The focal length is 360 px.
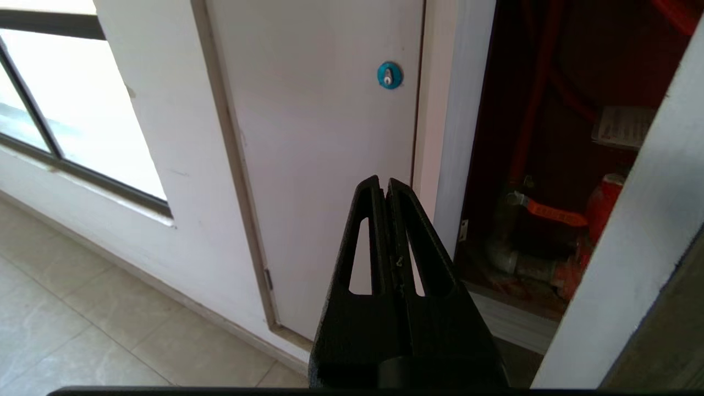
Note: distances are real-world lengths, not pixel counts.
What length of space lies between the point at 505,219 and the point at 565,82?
210 mm

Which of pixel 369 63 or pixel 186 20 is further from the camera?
pixel 186 20

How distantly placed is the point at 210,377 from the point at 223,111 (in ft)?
3.64

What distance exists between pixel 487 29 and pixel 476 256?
381mm

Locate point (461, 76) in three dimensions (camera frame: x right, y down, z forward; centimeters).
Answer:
(12.0, -13.9, 40.7)

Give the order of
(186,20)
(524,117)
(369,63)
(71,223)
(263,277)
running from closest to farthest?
(524,117)
(369,63)
(186,20)
(263,277)
(71,223)

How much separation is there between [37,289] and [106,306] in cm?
46.6

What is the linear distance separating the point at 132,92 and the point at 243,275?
71.0 cm

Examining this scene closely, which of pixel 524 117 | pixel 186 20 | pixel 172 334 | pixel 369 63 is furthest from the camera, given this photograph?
pixel 172 334

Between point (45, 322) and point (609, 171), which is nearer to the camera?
point (609, 171)

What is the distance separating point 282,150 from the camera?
93.0 centimetres

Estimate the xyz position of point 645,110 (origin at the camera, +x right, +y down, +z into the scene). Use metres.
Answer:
(0.364, -0.110, 0.448)

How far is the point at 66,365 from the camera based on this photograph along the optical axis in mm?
1515

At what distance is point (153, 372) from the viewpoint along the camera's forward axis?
4.837 ft

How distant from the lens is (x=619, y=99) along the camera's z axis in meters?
0.48

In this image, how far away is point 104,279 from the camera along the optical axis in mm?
1928

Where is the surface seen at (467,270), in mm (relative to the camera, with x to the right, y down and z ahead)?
(190, 123, 608)

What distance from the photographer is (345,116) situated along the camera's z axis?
2.572 ft

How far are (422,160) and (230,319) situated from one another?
4.105 feet

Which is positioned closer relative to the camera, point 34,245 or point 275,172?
point 275,172

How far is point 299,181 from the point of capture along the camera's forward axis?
95.9cm

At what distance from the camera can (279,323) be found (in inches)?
56.09

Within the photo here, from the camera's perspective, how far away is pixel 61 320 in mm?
1709
